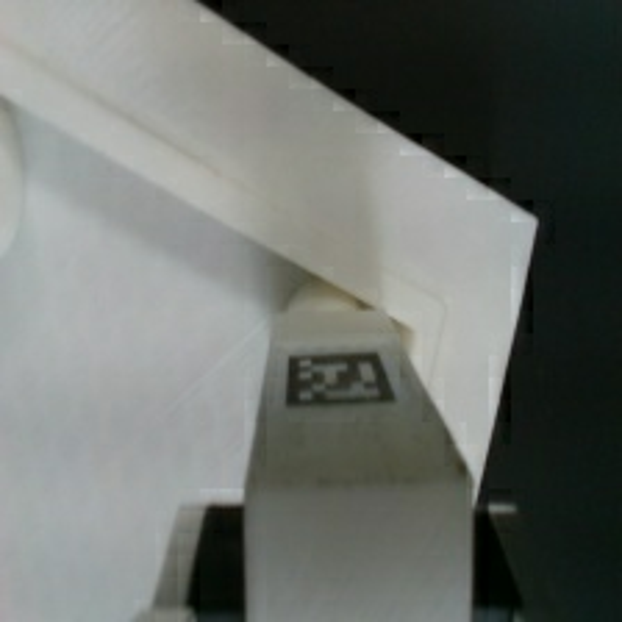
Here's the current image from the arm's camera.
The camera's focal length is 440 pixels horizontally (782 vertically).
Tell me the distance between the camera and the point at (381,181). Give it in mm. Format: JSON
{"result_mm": 117}
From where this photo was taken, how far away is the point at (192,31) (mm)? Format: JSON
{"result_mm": 109}
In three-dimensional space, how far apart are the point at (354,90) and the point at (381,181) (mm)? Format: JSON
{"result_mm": 31}
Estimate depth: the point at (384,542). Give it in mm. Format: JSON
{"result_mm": 61}
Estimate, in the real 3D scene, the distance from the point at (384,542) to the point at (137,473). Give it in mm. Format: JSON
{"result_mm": 114}
